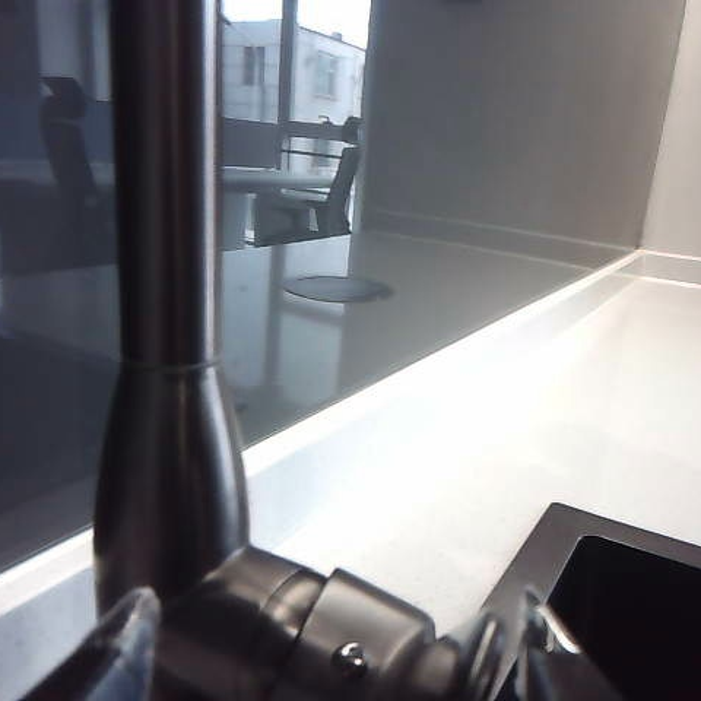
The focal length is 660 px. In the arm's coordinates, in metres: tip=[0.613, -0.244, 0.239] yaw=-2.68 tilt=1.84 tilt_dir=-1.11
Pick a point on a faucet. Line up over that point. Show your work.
Faucet: at (168, 365)
Where the gripper would land: below the picture
Offset right in the picture: about -0.048 m
Offset up in the picture: about 0.071 m
Picture right, in the arm's axes = (cos(yaw), sin(yaw)) = (cos(-2.68), sin(-2.68)) = (-0.895, -0.445)
Picture up, in the arm's axes = (-sin(yaw), cos(yaw)) = (0.445, -0.895)
Move = offset right * picture right + offset up * picture up = -0.048 * (-0.895, -0.445) + 0.071 * (0.445, -0.895) = (0.075, -0.042) m
New position = tip + move = (0.613, -0.244) + (0.075, -0.042) = (0.688, -0.286) m
Distance to move = sqrt(0.075^2 + (-0.042)^2) = 0.086 m
Lined up before moving (within 0.02 m)? 0.086 >= 0.02, so no
